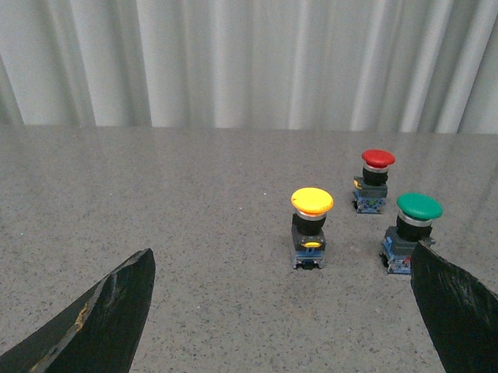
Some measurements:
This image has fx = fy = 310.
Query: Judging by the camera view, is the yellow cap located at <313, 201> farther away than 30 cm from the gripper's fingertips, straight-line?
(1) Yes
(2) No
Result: 2
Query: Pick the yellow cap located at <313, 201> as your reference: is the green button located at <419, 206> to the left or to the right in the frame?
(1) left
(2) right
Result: 2
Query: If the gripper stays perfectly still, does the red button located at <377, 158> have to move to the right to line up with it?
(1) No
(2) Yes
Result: 1
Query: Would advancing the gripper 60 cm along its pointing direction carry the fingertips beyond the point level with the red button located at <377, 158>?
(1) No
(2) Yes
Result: 2
